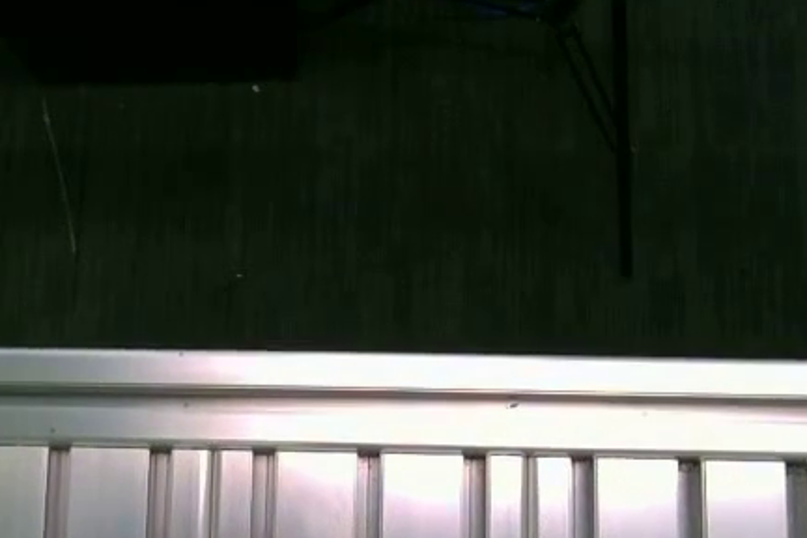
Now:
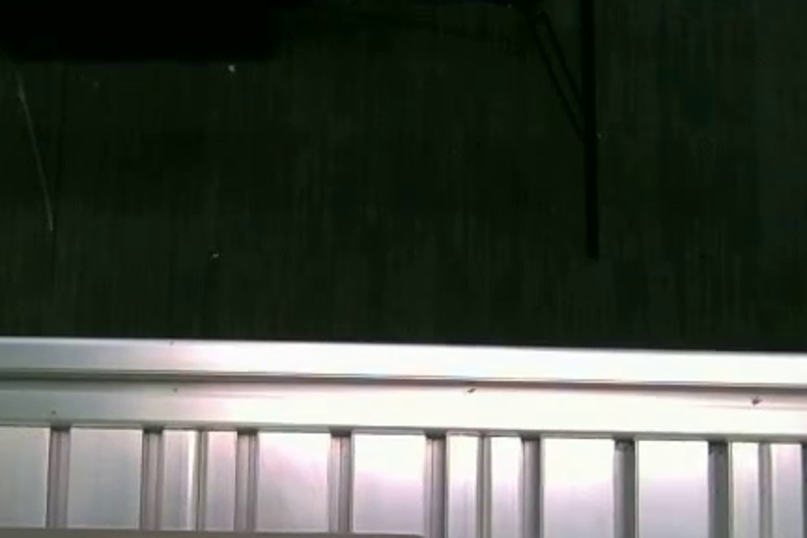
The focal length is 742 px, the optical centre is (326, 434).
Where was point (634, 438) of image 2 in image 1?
[700, 458]
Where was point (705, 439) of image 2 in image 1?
[781, 460]
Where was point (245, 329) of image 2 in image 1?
[269, 350]
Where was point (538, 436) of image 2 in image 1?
[591, 456]
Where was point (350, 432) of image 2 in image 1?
[379, 452]
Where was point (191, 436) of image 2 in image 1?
[203, 456]
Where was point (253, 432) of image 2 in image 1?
[271, 452]
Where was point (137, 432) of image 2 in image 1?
[143, 452]
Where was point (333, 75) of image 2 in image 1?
[358, 93]
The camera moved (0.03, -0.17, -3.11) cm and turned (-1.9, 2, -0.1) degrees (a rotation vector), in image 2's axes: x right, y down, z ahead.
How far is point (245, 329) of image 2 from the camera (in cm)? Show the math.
In image 1: (269, 350)
Lens distortion: small
With the camera's turn undone = (269, 350) rotated by (1.9, -2, 0.1) degrees = (243, 325)
Parallax in y = 325 - 329 = -4 px, too small to triangulate
Depth: about 106.7 cm
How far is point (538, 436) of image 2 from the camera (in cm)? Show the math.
In image 1: (591, 456)
Lens distortion: small
With the camera's turn undone = (591, 456) rotated by (1.9, -2, 0.1) degrees = (562, 432)
Parallax in x = 562 - 538 = 24 px
Pixels from centre = 562 - 326 = 236 px
Depth = (focal length * move right - pixels from centre * move ahead) / parallax = (742 * 0.03 - 236 * (-3.11)) / 24 = (22.26 - (-733.96)) / 24 = 756.22 / 24 = 31.5 cm
